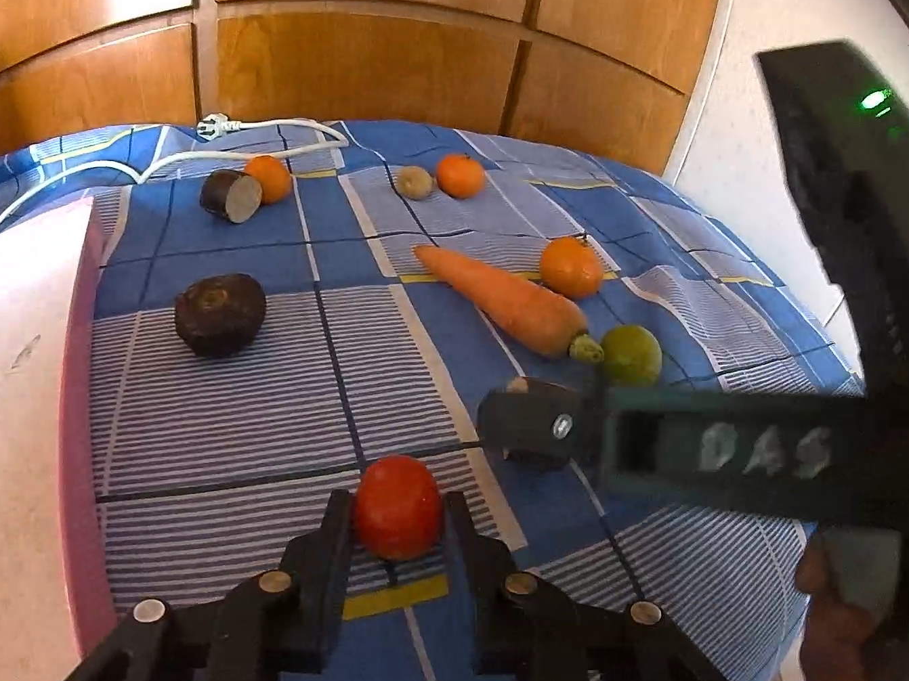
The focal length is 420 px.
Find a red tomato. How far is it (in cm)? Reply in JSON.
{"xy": [398, 506], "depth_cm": 10.9}
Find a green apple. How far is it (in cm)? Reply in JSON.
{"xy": [631, 355], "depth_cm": 16.4}
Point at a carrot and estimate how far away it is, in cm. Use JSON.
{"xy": [499, 300], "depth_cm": 18.9}
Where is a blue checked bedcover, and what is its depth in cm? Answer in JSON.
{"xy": [263, 395], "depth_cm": 15.3}
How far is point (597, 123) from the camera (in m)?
0.482
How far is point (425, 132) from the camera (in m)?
0.388
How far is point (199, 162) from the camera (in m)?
0.256
